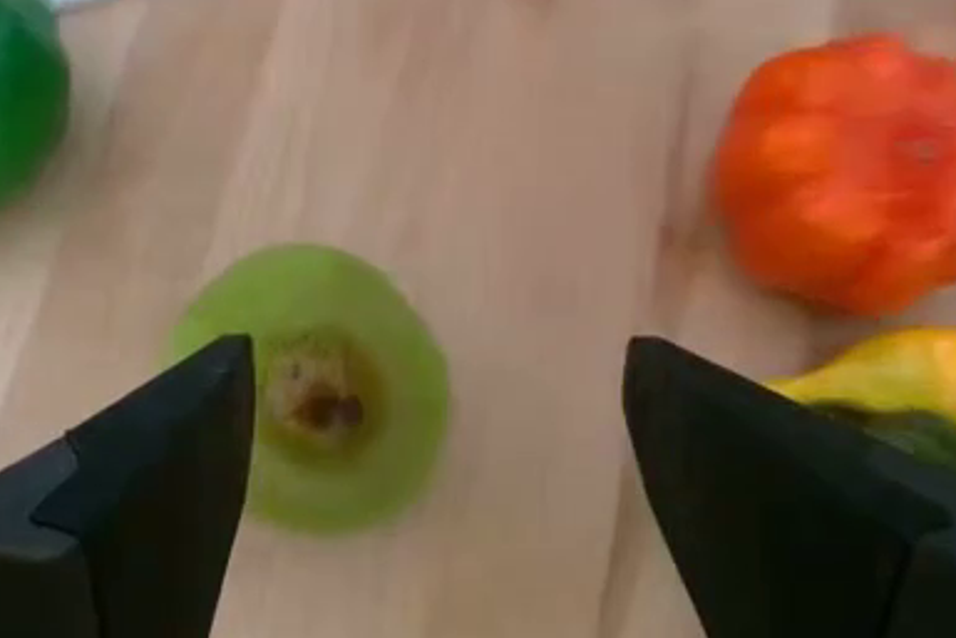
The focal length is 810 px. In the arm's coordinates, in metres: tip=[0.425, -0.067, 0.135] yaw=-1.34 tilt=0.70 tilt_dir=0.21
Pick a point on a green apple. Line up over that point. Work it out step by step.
Green apple: pixel (316, 386)
Where the gripper would land: (393, 464)
Gap right in the picture ≈ -0.019 m
Gap up in the picture ≈ 0.008 m
Picture right, in the arm's axes = (cos(yaw), sin(yaw)) = (cos(-1.34), sin(-1.34)) = (0.229, -0.973)
Picture up, in the arm's axes = (-sin(yaw), cos(yaw)) = (0.973, 0.229)
Move = gap right × picture right + gap up × picture up = -0.019 × (0.229, -0.973) + 0.008 × (0.973, 0.229) = (0.003, 0.020) m
Target = tip + move = (0.425, -0.067) + (0.003, 0.020) = (0.428, -0.047) m
Length of the move = √(0.003² + 0.020²) = 0.02022 m
Lined up before moving (within 0.02 m)? 0.02022 ≥ 0.02, so no
